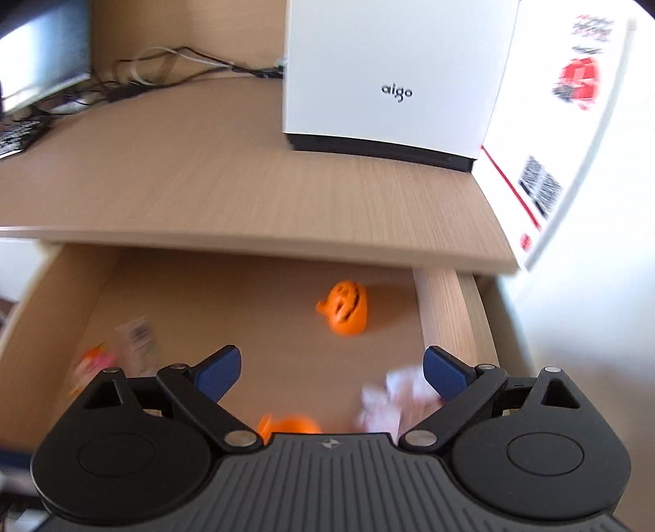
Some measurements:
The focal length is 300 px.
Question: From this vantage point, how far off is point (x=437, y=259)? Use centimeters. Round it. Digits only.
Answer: 21

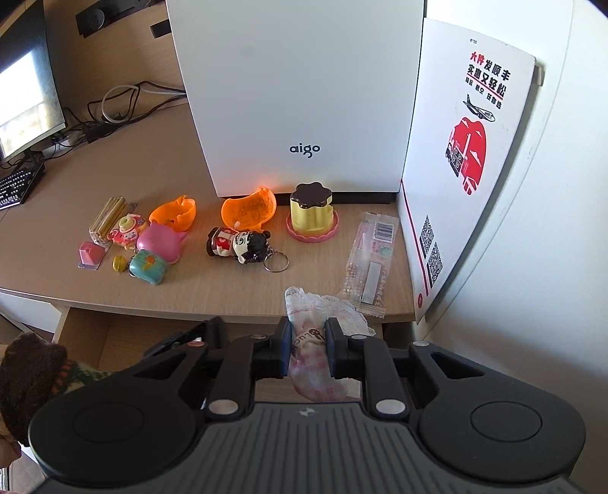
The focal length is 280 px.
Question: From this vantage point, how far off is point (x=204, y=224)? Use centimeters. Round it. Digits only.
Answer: 32

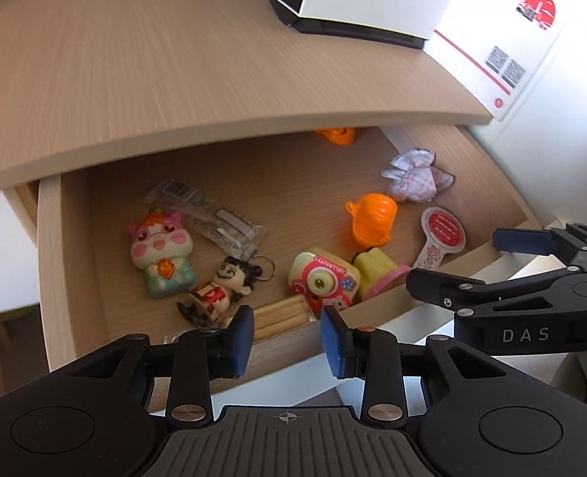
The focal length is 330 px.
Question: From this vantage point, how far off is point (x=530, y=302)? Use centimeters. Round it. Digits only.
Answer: 13

